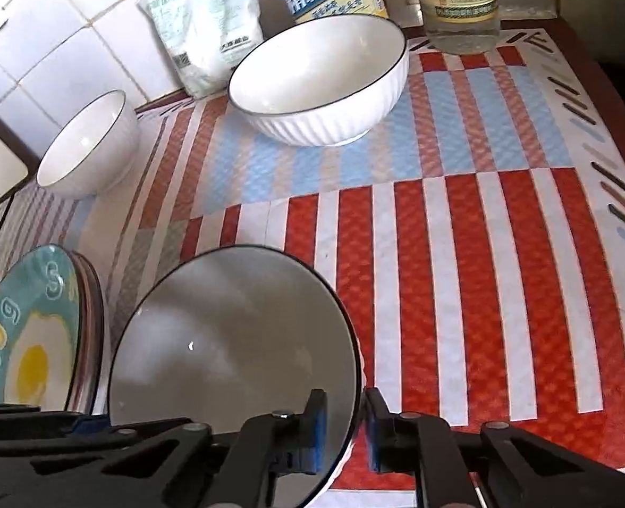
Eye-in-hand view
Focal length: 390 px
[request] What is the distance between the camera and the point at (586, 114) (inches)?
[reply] 8.6
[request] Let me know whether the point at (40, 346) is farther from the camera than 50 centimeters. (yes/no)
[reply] no
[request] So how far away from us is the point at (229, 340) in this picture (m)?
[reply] 0.172
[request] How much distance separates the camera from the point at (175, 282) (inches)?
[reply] 6.7
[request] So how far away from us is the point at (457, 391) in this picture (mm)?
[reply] 165
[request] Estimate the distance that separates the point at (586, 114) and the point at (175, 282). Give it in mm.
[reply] 280
